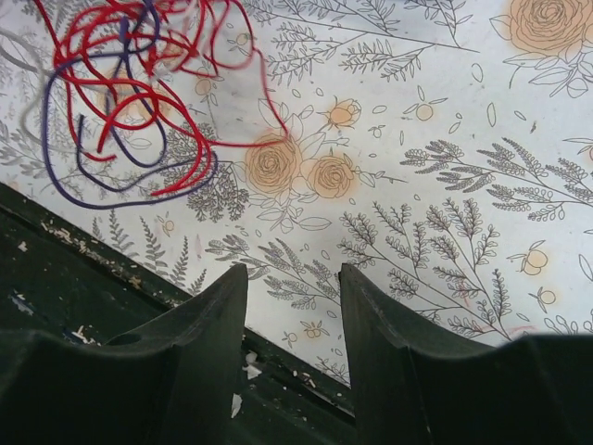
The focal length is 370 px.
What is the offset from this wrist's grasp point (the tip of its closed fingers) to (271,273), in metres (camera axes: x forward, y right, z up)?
(0.090, -0.015, -0.012)

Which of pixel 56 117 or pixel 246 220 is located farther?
pixel 56 117

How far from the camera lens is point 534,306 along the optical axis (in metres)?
0.189

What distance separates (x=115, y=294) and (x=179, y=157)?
0.409 ft

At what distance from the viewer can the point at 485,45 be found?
0.196 metres

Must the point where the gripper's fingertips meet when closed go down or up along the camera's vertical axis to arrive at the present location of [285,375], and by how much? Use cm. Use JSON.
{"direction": "down", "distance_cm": 8.1}

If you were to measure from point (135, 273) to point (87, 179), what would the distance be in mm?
86

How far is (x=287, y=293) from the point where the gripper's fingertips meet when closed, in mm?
89

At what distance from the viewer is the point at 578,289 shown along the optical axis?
0.182 meters

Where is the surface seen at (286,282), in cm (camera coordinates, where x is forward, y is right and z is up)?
(23.5, -0.6, -3.6)

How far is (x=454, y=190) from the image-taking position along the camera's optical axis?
0.662ft

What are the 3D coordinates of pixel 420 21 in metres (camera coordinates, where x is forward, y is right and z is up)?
(0.207, 0.071, 0.118)

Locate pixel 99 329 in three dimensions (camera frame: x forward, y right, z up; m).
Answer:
(0.295, -0.161, -0.084)

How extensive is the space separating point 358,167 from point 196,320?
156 mm

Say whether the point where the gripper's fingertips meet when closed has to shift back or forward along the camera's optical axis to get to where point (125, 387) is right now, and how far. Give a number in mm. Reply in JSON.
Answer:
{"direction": "back", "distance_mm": 98}

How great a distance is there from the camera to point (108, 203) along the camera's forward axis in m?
0.286

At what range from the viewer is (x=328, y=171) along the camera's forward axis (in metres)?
0.226

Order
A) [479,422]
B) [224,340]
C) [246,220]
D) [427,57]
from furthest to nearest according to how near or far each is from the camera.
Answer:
[246,220] > [427,57] > [224,340] > [479,422]

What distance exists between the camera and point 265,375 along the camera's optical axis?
0.247 metres

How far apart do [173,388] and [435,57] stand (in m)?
0.213

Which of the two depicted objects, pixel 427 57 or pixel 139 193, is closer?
pixel 427 57

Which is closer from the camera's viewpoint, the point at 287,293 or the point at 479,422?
the point at 479,422

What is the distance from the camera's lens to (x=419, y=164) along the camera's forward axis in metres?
0.208

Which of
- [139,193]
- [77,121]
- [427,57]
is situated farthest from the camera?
[77,121]

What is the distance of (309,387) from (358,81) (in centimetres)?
19.6

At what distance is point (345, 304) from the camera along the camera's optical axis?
13.7 cm

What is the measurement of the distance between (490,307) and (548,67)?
0.129 meters
